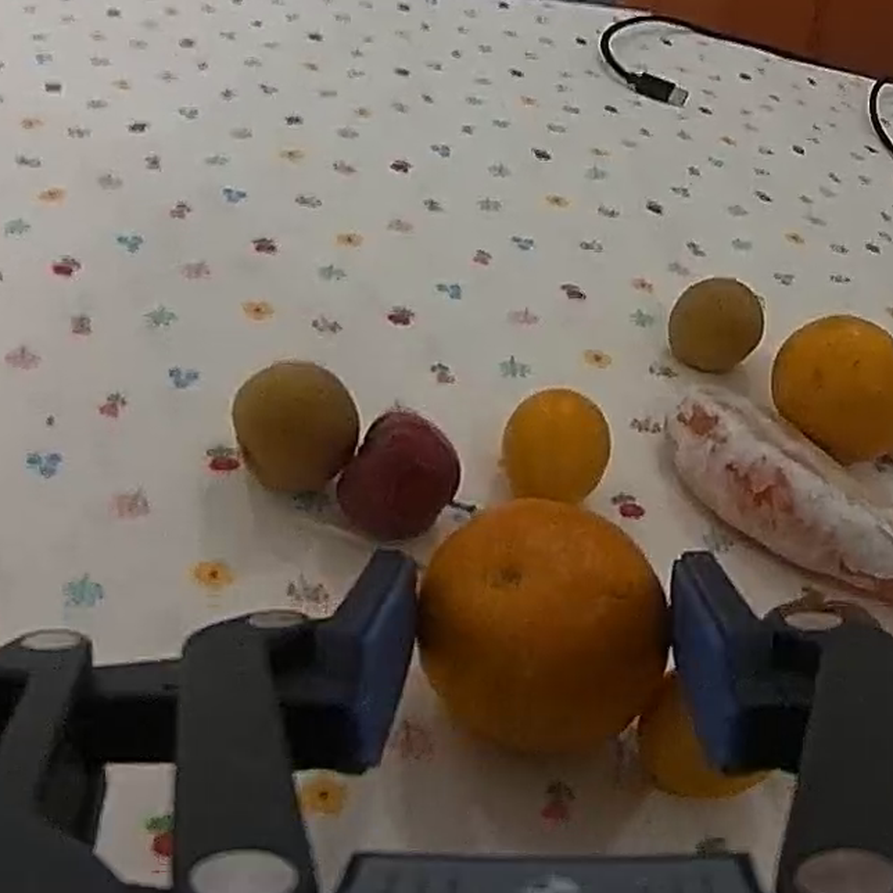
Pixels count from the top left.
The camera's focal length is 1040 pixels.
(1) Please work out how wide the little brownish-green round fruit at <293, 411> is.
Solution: About 2.4cm across.
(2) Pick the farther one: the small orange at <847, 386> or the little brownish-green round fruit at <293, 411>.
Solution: The farther one is the small orange.
